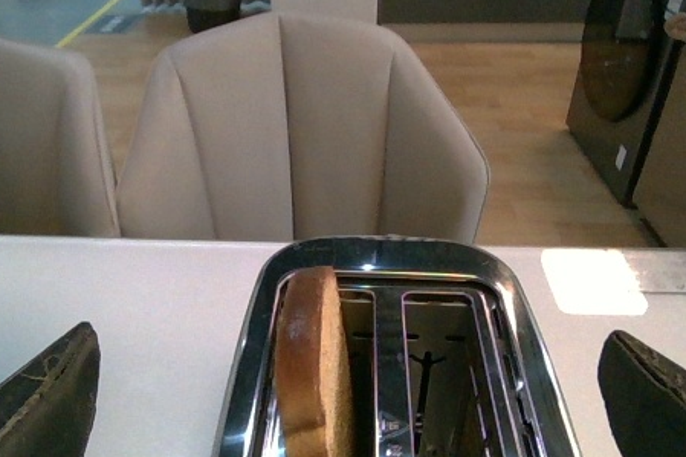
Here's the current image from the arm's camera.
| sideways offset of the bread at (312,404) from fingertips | 0.1 in to the left |
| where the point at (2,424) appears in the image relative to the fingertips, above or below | below |
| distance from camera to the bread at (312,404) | 9.2 in |
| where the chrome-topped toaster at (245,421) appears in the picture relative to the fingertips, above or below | below |
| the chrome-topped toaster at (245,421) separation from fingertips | 7.2 in |
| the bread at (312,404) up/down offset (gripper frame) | 4.4 in down |
